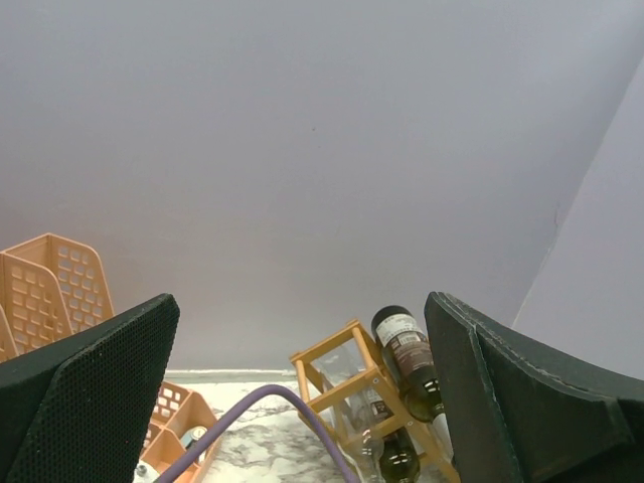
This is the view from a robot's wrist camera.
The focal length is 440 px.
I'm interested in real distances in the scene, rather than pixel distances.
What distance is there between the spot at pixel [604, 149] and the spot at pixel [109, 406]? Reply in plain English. approx 104.2 centimetres
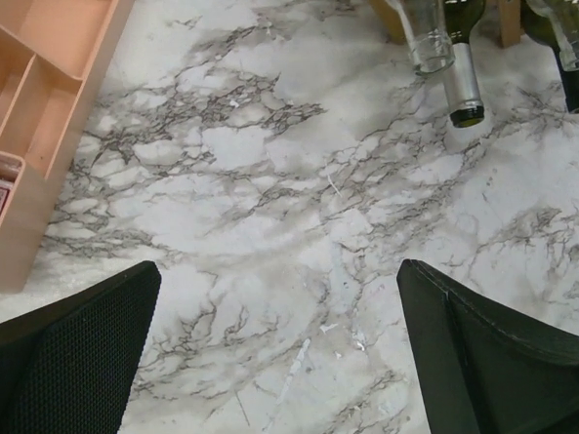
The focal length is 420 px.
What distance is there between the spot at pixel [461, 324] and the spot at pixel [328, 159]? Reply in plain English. approx 32.5 centimetres
